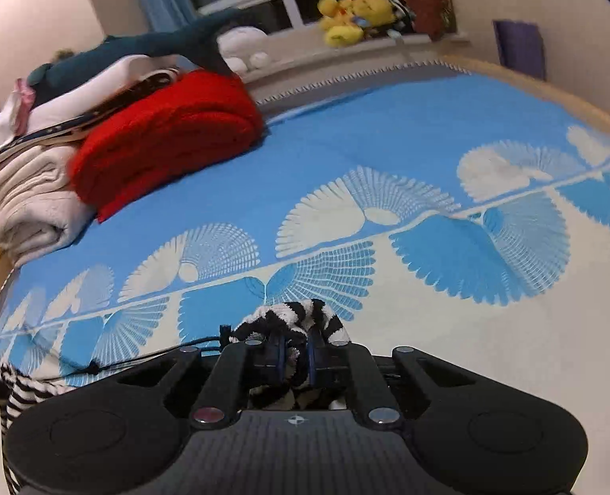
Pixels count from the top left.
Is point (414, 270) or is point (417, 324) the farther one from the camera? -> Point (414, 270)
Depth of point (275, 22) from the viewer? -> 1540 mm
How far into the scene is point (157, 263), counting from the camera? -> 474 mm
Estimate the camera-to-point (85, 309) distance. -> 447 mm
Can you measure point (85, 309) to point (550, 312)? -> 709 mm
